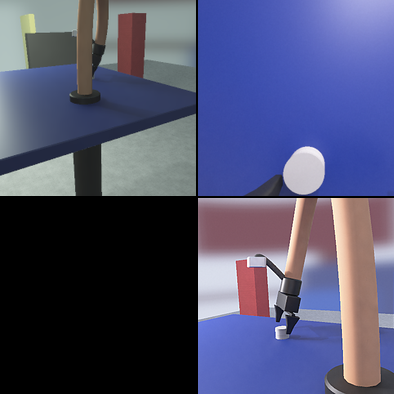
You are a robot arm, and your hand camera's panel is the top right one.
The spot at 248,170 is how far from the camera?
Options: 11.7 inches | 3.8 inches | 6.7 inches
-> 6.7 inches
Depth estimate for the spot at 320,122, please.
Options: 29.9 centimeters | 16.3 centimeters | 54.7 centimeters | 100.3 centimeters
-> 16.3 centimeters
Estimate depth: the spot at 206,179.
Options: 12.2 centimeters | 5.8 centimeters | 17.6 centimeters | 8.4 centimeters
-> 17.6 centimeters
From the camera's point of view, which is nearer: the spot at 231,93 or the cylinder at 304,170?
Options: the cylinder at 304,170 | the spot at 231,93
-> the cylinder at 304,170
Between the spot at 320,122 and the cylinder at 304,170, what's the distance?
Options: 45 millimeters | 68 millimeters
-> 45 millimeters
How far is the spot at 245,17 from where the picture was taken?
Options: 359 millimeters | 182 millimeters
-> 182 millimeters
